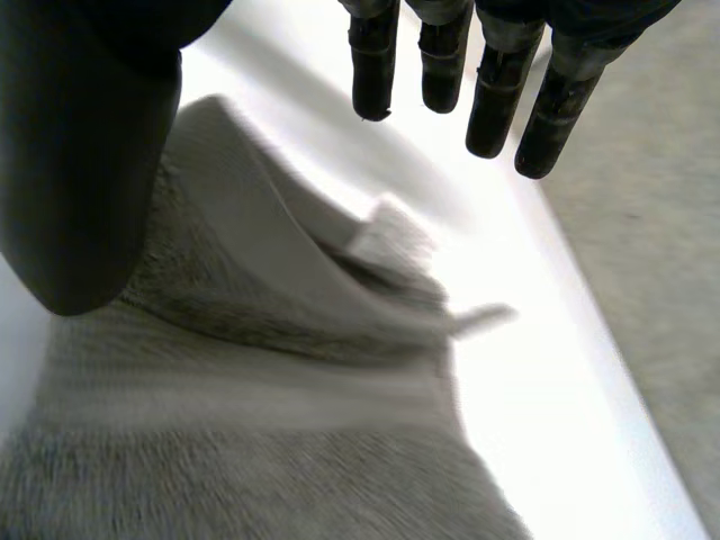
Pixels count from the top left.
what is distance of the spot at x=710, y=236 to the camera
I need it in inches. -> approx. 22.9 inches
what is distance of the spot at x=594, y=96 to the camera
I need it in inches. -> approx. 29.0 inches
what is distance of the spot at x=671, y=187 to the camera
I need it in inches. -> approx. 24.7 inches
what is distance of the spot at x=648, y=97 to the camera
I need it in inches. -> approx. 26.6 inches
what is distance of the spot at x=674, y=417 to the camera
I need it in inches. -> approx. 22.4 inches
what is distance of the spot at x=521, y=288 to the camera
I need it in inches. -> approx. 19.4 inches
